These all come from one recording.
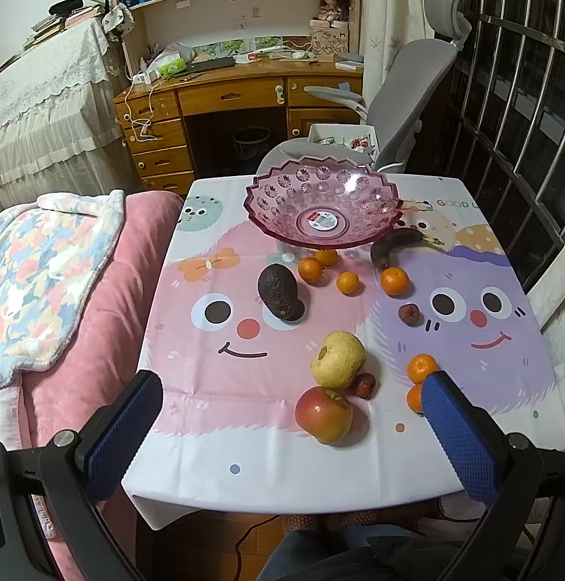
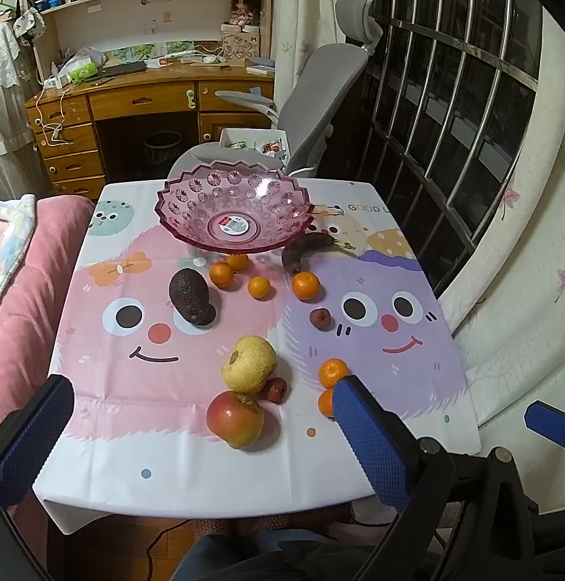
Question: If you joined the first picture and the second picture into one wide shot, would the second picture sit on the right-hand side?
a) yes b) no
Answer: a

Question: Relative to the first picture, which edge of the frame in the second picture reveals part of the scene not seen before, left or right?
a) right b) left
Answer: a

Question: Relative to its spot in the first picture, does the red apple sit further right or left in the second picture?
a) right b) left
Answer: b

